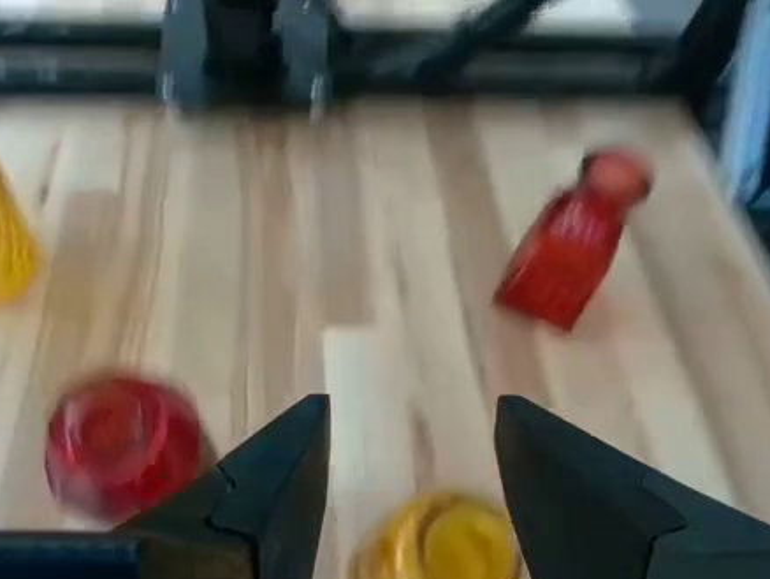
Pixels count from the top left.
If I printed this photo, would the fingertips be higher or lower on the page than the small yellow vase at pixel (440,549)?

higher

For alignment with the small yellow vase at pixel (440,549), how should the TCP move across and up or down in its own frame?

right 13 millimetres, then down 79 millimetres

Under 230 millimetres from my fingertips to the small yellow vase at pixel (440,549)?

yes

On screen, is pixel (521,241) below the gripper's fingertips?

no

